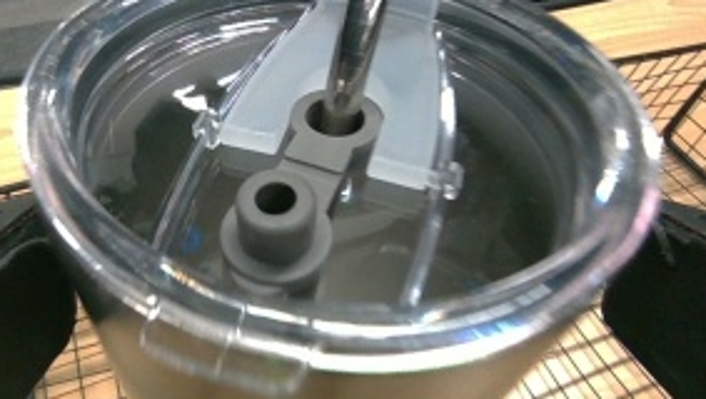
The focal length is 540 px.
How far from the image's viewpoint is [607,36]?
0.407 metres

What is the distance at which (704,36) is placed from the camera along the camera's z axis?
1.376 ft

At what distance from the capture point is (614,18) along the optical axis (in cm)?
42.3

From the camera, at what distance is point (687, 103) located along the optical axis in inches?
13.39

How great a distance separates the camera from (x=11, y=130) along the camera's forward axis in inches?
11.21

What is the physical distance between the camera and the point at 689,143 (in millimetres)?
341
